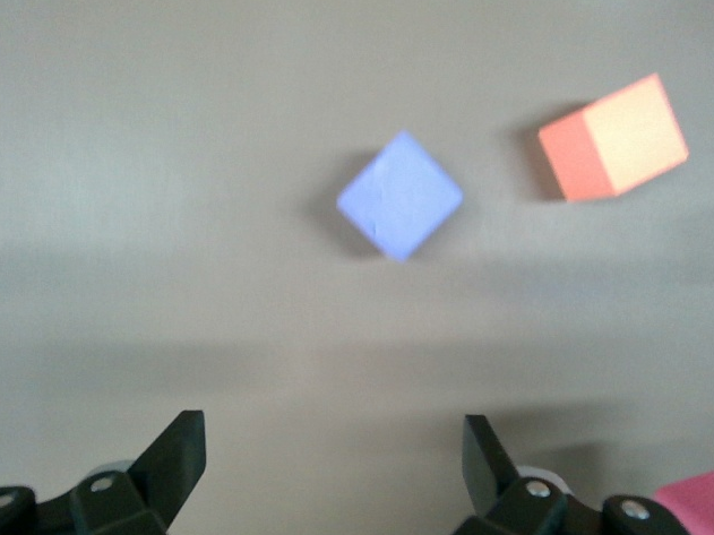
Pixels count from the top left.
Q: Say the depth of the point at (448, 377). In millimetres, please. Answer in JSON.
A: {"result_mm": 355}
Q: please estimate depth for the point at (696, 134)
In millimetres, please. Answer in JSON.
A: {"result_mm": 360}
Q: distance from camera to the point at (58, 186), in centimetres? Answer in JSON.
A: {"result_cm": 31.8}
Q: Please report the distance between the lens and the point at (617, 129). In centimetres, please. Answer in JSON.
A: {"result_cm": 29.3}
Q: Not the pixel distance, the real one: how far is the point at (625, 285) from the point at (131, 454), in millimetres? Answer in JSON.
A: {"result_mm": 420}
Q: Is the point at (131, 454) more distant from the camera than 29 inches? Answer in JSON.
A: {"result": false}
